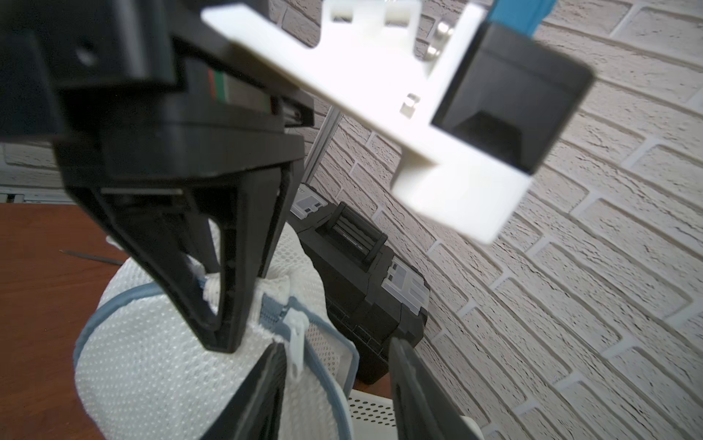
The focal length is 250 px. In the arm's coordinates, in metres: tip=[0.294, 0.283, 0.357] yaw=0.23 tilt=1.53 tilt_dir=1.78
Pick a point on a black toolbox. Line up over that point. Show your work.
Black toolbox: at (377, 290)
Going straight down, the gripper lands at: (340, 356)
Gap right in the picture ≈ 0.170 m
Gap up in the picture ≈ 0.270 m
Picture right, in the arm's axes = (cos(yaw), sin(yaw)) = (cos(0.23), sin(0.23)) = (0.974, 0.228)
Picture up, in the arm's axes = (-sin(yaw), cos(yaw)) = (-0.228, 0.974)
Move = gap right * picture right + gap up * picture up = 0.170 * (0.974, 0.228) + 0.270 * (-0.228, 0.974) = (0.104, 0.302) m
Goal = tip + move = (0.294, 0.283) + (0.104, 0.302) = (0.398, 0.585) m
Length of the move = sqrt(0.104^2 + 0.302^2) = 0.319 m
Lined up to begin with (within 0.02 m)? 0.319 >= 0.02, so no
